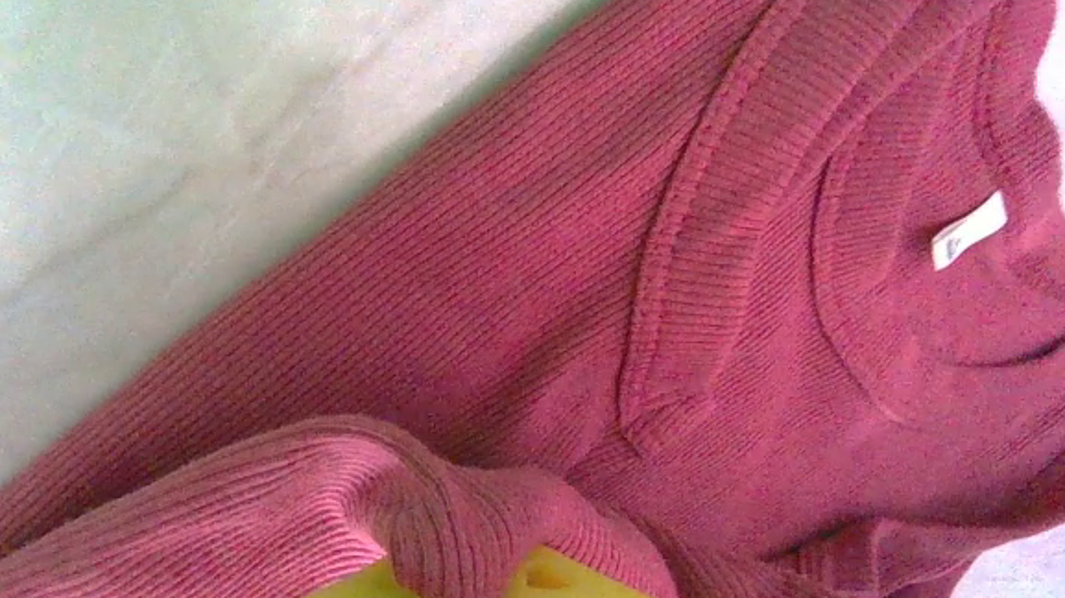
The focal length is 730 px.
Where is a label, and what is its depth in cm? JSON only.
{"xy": [968, 233], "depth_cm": 17.5}
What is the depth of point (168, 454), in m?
0.127
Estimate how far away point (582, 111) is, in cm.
12.6
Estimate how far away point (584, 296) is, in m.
0.141
